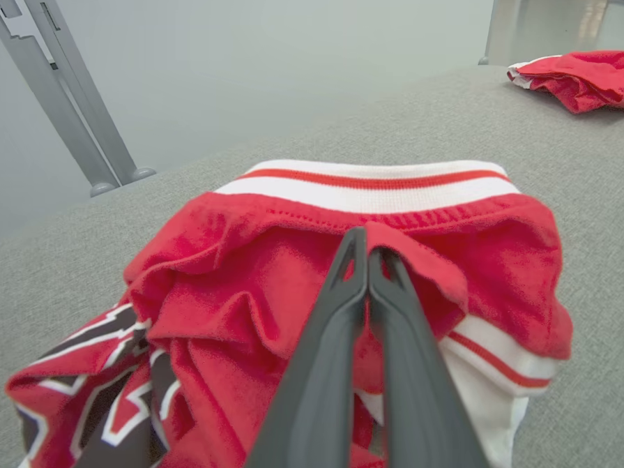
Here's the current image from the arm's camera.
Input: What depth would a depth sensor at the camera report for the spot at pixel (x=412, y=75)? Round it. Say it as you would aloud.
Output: Thirty-three inches
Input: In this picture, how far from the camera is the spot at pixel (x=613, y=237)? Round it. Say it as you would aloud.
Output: Eight inches
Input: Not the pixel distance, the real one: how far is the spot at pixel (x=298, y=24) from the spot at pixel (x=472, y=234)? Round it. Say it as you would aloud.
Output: Twenty-six inches
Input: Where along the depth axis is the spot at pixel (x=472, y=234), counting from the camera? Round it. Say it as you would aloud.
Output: Four inches
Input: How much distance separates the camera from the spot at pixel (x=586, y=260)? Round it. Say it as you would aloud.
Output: Eight inches
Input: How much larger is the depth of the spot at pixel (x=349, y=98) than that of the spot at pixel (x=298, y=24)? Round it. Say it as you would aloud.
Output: Six inches
